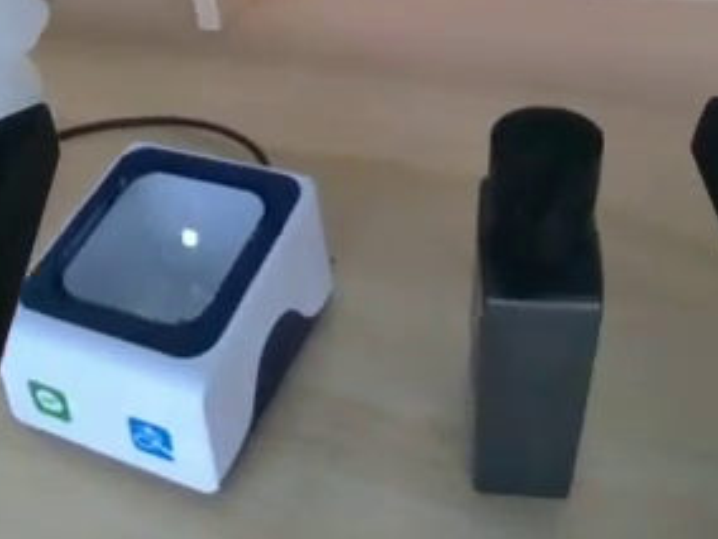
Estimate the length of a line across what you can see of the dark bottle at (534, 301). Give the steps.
Actual size ≈ 3.0 cm
Edge pixels: (478, 299), (602, 305)
Size in pixels = √((602 - 478)² + (305 - 299)²) = 124 px
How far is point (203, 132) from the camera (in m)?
0.452
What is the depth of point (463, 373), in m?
0.306
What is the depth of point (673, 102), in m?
0.422
